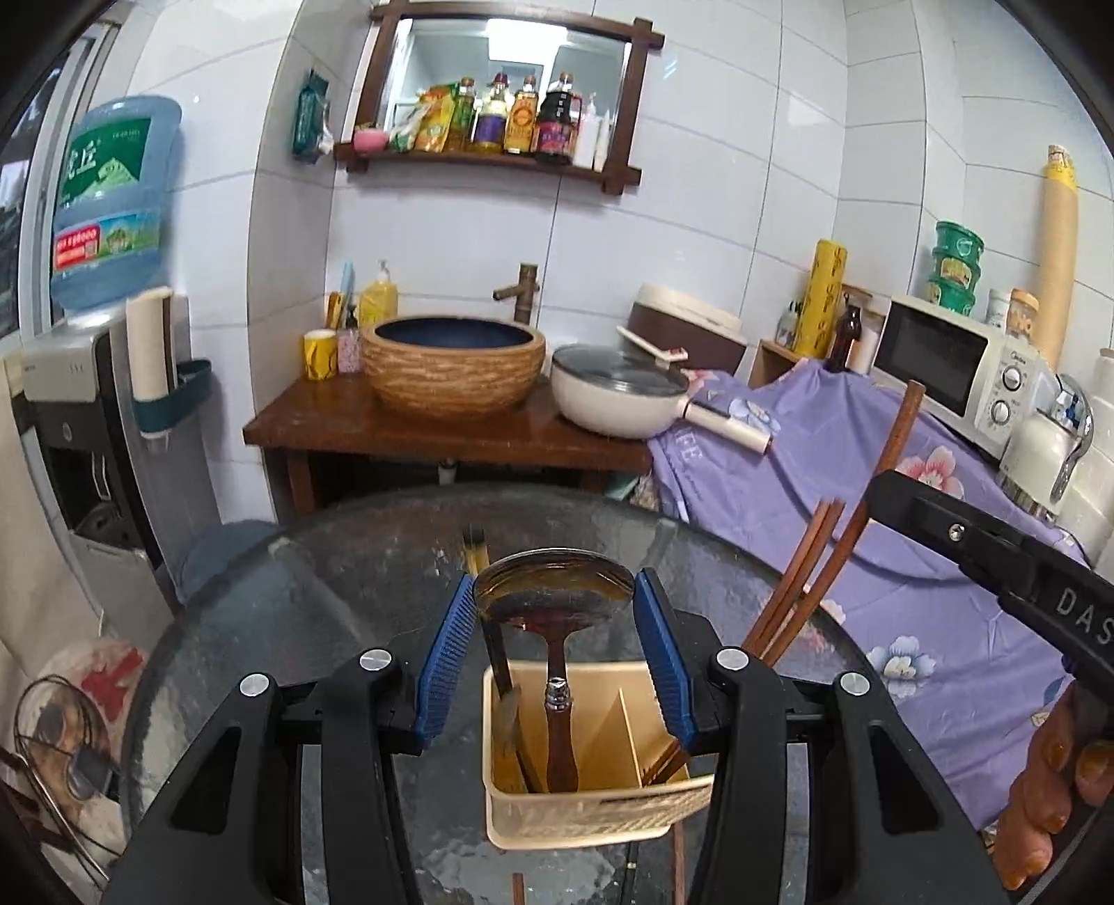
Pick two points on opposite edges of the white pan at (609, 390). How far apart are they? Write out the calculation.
Real size ≈ 38.8 cm
Edge pixels: (551, 378), (748, 424)
Size in pixels = √((748 - 551)² + (424 - 378)²) = 202 px
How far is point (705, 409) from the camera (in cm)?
77.6
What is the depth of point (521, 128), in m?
0.765
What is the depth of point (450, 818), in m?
0.222
